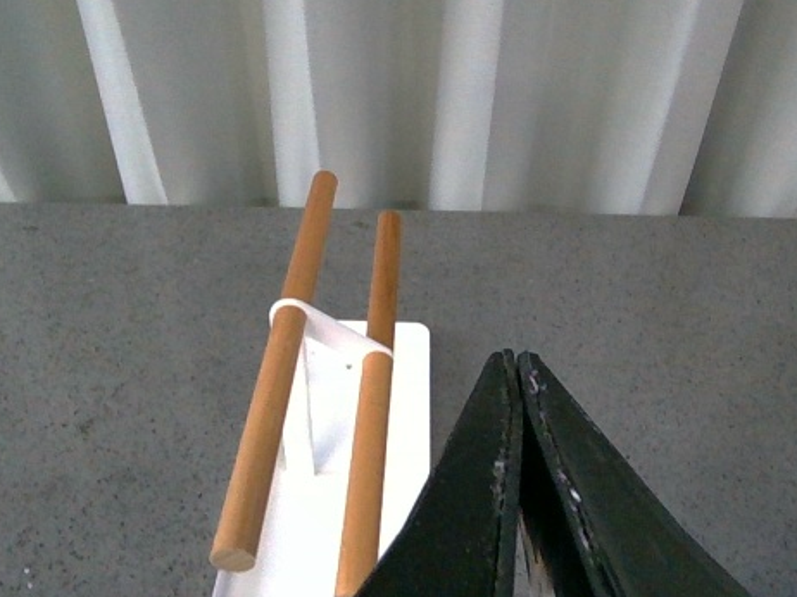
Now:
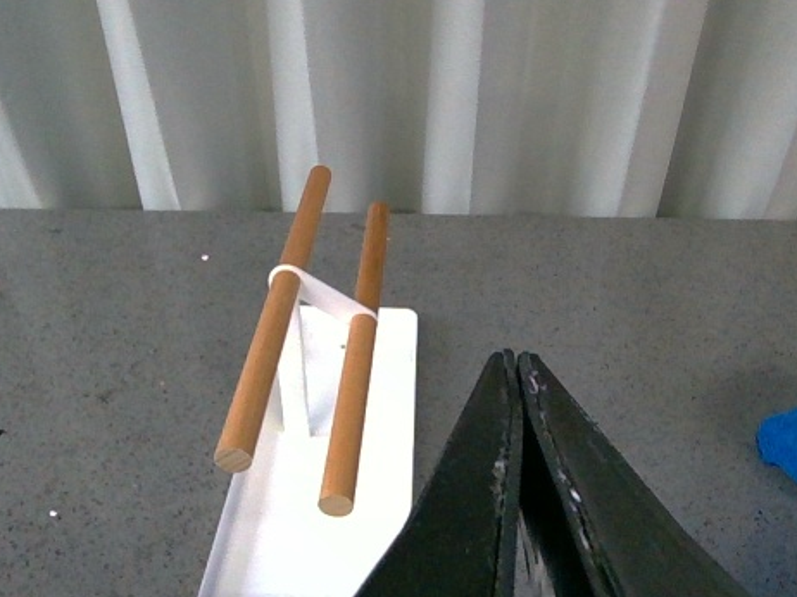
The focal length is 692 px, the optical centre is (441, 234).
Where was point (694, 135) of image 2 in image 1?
[722, 128]
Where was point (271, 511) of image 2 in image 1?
[273, 566]
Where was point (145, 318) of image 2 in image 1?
[130, 332]
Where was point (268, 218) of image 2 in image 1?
[263, 214]
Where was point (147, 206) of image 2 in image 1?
[131, 200]
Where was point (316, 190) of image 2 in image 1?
[320, 202]
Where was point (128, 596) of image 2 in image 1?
out of view
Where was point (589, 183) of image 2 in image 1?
[609, 179]
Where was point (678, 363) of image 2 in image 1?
[713, 385]
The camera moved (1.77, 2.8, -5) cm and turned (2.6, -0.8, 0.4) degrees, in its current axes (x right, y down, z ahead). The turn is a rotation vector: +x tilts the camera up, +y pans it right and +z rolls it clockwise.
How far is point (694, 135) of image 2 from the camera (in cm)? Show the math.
Same point in image 1: (722, 128)
Lens distortion: small
With the camera's turn undone = (722, 128) rotated by (-2.6, 0.8, -0.4) degrees = (731, 157)
Shift in x = 731 - 694 = 37 px
Pixels from centre = 731 - 441 = 290 px
Depth = (focal length * move right - pixels from centre * move ahead) / shift = (692 * 1.77 - 290 * (-5)) / 37 = (1224.84 - (-1450)) / 37 = 2674.84 / 37 = 72.3 cm
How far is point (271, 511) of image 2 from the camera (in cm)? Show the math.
Same point in image 1: (273, 566)
Lens distortion: small
With the camera's turn undone = (273, 566) rotated by (-2.6, 0.8, -0.4) degrees = (282, 605)
Shift in y = 605 - 511 = 94 px
Pixels from centre = 605 - 234 = 371 px
Depth = (focal length * move down - pixels from centre * move ahead) / shift = (692 * 2.8 - 371 * (-5)) / 94 = (1937.6 - (-1855)) / 94 = 3792.6 / 94 = 40.3 cm
